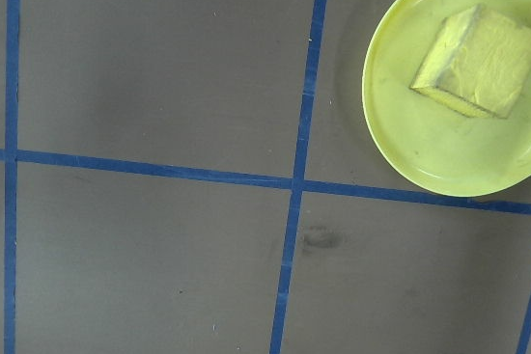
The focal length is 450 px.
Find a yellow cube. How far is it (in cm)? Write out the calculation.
Location: (474, 69)
Endpoints: (436, 41), (523, 84)
Size in pixels = √((523 - 436)² + (84 - 41)²) = 97 px
Actual size ≈ 7.3 cm
Distance from the camera = focal length · actual size / size in pixels = 450 · 7.3 / 97 = 33.9 cm
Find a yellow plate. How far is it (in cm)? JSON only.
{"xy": [455, 154], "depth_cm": 38.3}
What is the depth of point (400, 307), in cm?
41.5
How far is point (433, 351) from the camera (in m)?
0.426
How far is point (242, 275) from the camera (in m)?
0.403
